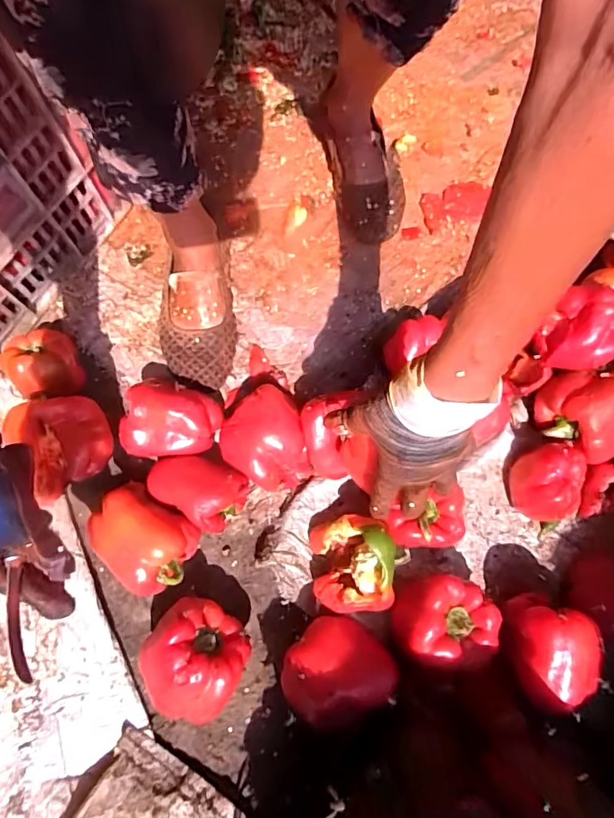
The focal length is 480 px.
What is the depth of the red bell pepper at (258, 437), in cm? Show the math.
Edges: (267, 382), (267, 490)
True size ≈ 12.3 cm
Apparent size = 490 - 382 = 108 px
Distance = focal length × true size / apparent size = 480 × 12.3 / 108 = 54.7 cm
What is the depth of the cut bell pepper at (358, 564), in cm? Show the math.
Edges: (352, 514), (352, 613)
True size ≈ 10.2 cm
Apparent size = 613 - 514 = 99 px
Distance = focal length × true size / apparent size = 480 × 10.2 / 99 = 49.5 cm
